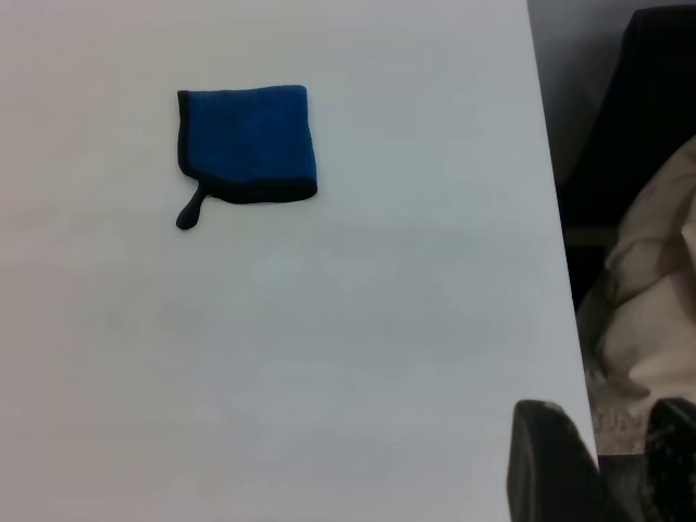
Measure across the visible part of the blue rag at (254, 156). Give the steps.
Physical span ≈ 11.3 cm
Edge pixels: (178, 160), (313, 153)
Span in the image = √((313 − 178)² + (160 − 153)²) = 135 px
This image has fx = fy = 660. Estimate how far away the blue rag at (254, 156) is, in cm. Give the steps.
Distance from the camera = focal length × physical span ÷ span in the image = 660 × 11.3 ÷ 135 = 55.2 cm
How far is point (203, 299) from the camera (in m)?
0.502
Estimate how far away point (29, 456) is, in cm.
44.1
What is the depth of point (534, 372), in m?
0.490
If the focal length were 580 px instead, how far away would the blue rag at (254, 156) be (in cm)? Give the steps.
Distance from the camera = focal length × physical span ÷ span in the image = 580 × 11.3 ÷ 135 = 48.5 cm
